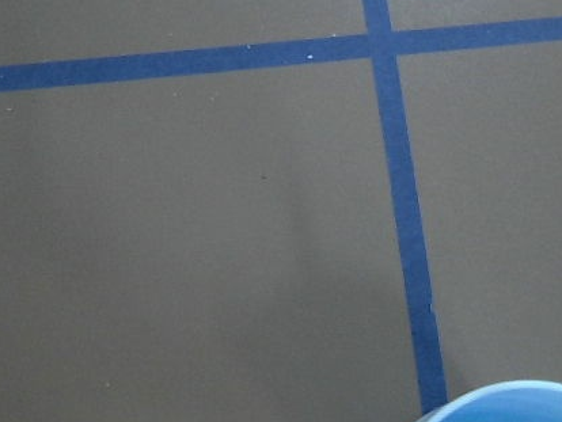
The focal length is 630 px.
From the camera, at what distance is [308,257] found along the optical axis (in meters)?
0.231

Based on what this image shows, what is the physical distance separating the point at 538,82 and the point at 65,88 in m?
0.181

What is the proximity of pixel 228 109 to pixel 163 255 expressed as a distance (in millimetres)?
59

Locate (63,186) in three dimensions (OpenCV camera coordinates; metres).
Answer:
(-0.078, -0.009, 0.235)

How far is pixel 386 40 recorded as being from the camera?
0.798 ft

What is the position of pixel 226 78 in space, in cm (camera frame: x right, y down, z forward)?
(-2.1, -5.1, 24.1)

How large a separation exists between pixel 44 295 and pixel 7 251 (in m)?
0.020

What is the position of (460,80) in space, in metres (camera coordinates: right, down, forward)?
(0.070, -0.051, 0.241)

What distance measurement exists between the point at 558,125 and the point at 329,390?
0.134 meters

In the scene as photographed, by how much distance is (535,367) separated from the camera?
0.739 feet

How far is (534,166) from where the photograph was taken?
23.6 cm

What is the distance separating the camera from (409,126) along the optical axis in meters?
0.238

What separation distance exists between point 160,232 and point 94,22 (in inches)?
3.33

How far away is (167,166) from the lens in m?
0.236

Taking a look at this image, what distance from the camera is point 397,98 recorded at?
0.240 m

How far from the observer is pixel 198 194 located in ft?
0.769

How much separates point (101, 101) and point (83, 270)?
63 millimetres

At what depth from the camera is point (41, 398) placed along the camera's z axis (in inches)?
8.82
